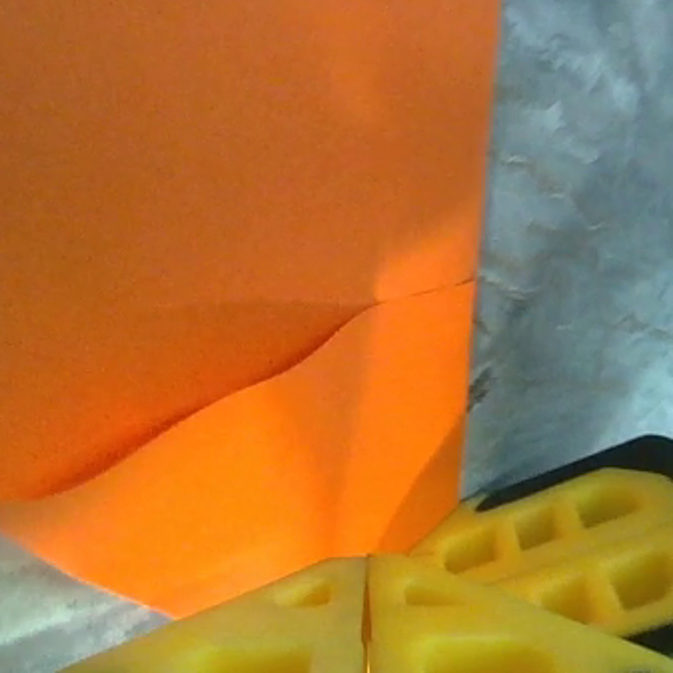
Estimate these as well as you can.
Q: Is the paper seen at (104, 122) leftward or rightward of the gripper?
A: left
